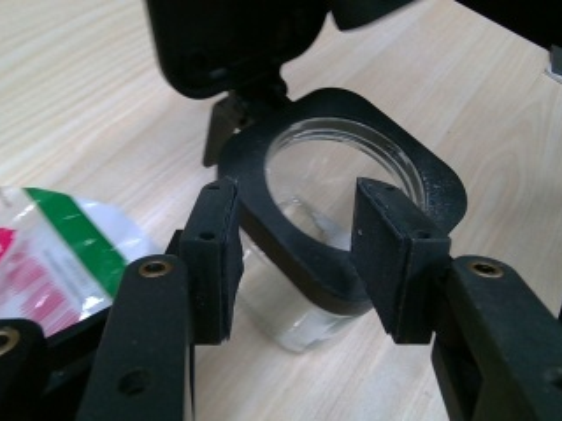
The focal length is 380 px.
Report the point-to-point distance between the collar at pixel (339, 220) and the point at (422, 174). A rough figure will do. 3 inches
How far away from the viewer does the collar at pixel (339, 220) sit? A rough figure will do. 9 inches
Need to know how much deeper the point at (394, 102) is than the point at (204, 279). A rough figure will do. 8 inches
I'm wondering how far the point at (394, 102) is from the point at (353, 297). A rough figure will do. 9 inches
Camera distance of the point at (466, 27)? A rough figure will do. 14 inches
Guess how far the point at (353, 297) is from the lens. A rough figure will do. 4 inches
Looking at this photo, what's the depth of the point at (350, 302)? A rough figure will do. 4 inches
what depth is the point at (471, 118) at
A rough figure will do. 12 inches
